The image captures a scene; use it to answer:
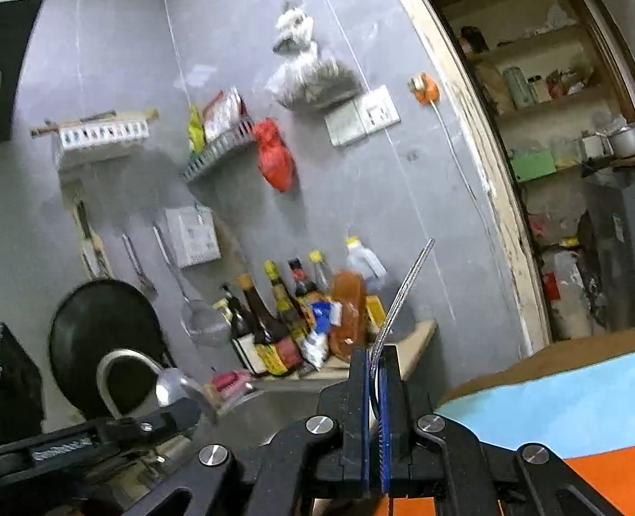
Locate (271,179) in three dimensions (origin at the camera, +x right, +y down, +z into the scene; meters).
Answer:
(-0.115, -0.191, 0.819)

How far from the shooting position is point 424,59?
2.009ft

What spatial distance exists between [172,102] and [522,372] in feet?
3.89

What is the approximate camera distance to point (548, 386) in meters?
0.35

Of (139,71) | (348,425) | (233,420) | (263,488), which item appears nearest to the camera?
(263,488)

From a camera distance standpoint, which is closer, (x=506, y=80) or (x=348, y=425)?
(x=348, y=425)

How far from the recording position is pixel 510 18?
54.90 inches

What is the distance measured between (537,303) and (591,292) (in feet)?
3.41

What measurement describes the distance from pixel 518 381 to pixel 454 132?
499 millimetres

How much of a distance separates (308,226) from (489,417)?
65.5 cm

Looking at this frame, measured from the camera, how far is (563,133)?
4.795ft

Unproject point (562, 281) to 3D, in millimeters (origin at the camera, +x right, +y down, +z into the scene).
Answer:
(1130, 102, 1287)

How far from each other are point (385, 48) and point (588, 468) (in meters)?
0.82

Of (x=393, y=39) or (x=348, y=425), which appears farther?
(x=393, y=39)

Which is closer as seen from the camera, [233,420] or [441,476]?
[441,476]

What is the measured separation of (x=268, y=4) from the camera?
2.489 feet

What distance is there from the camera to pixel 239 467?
66 millimetres

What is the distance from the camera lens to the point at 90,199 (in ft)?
2.36

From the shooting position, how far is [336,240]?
0.86 metres

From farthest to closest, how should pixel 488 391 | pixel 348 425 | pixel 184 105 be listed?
1. pixel 184 105
2. pixel 488 391
3. pixel 348 425

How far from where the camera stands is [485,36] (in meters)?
1.52

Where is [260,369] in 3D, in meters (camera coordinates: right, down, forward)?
(-0.154, 0.286, 0.849)

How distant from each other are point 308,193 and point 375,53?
1.269 ft
